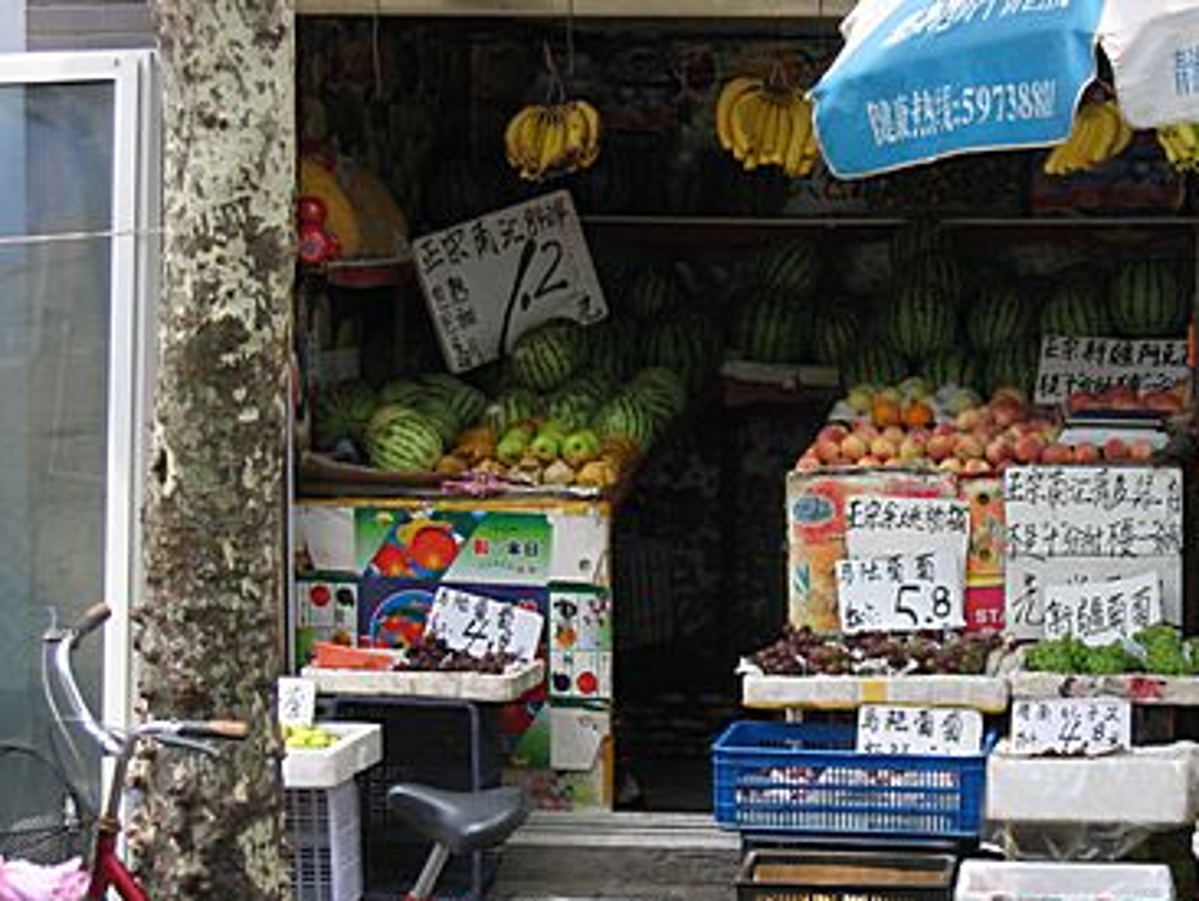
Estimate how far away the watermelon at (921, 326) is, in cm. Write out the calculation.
Endpoints: (921, 285), (921, 360)
True size ≈ 29.2 cm
Size in pixels = 360 − 285 = 75 px
Focal length ≈ 2680 px
Depth = focal length × true size ÷ size in pixels = 2680 × 29.2 ÷ 75 = 1043.4 cm
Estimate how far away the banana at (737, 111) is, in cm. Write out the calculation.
Endpoints: (746, 75), (735, 157)
True size ≈ 29.6 cm
Size in pixels = √((746 − 735)² + (157 − 75)²) = 83 px
Depth = focal length × true size ÷ size in pixels = 2680 × 29.6 ÷ 83 = 955.8 cm
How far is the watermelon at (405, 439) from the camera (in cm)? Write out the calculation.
Endpoints: (364, 439), (445, 439)
True size ≈ 29.1 cm
Size in pixels = 445 − 364 = 81 px
Depth = focal length × true size ÷ size in pixels = 2680 × 29.1 ÷ 81 = 962.8 cm
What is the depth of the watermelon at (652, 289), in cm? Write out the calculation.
Endpoints: (627, 292), (685, 292)
True size ≈ 23.4 cm
Size in pixels = 685 − 627 = 58 px
Depth = focal length × true size ÷ size in pixels = 2680 × 23.4 ÷ 58 = 1081.2 cm
